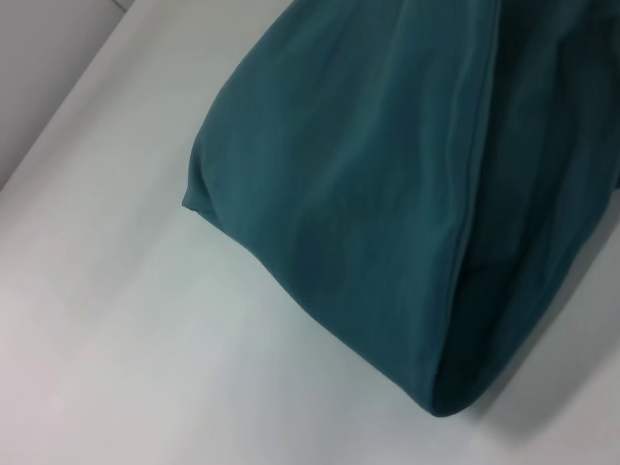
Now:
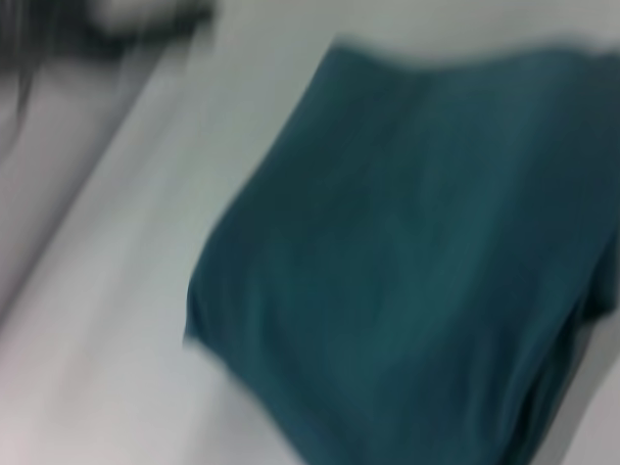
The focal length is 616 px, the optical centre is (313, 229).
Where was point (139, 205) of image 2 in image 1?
[146, 79]
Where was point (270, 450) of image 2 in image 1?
[265, 314]
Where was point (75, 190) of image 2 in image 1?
[80, 66]
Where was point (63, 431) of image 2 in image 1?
[54, 296]
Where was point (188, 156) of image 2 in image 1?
[202, 29]
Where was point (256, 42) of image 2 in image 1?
out of view
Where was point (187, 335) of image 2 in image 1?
[187, 203]
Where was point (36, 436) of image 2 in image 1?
[26, 300]
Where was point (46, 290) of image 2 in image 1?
[45, 163]
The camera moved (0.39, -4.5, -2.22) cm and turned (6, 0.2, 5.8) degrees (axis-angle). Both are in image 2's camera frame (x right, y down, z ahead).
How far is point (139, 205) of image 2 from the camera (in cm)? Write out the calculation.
In image 1: (146, 79)
Lens distortion: small
Without the rotation = (146, 79) rotated by (-6, -0.2, -5.8) degrees = (136, 163)
Parallax in y = 163 - 205 = -42 px
Pixels from centre = 163 - 229 = -66 px
Depth = (focal length × move down - pixels from centre × move ahead) / parallax = (616 × (-4.5) - (-66) × (-2.22)) / (-42) = (-2772 - 146.52) / (-42) = -2918.52 / (-42) = 69.5 cm
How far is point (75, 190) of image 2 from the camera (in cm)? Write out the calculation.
In image 1: (80, 66)
Lens distortion: small
Without the rotation = (80, 66) rotated by (-6, -0.2, -5.8) degrees = (70, 157)
Parallax in y = 157 - 190 = -33 px
Pixels from centre = 157 - 229 = -72 px
Depth = (focal length × move down - pixels from centre × move ahead) / parallax = (616 × (-4.5) - (-72) × (-2.22)) / (-33) = (-2772 - 159.84) / (-33) = -2931.84 / (-33) = 88.8 cm
